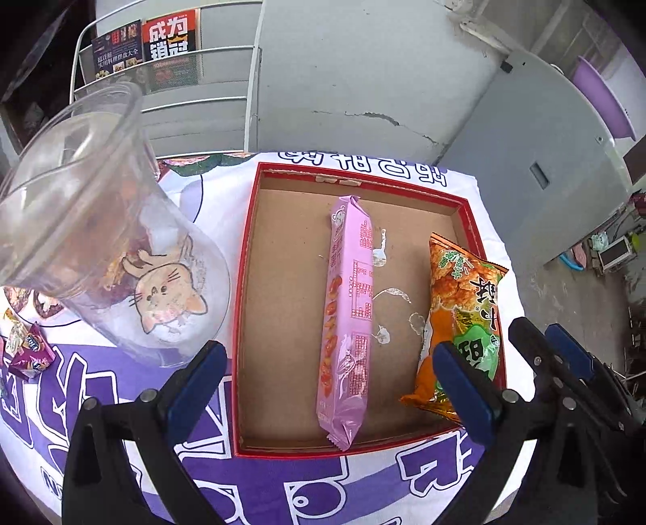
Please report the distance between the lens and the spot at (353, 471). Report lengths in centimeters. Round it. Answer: 18 centimeters
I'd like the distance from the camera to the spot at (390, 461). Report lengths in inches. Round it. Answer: 8 inches
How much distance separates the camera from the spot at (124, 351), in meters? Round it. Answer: 0.16 meters
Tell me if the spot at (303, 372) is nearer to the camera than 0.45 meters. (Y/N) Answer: Y
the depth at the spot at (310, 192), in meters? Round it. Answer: 0.29 meters
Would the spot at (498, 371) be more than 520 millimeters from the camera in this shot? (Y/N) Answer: N
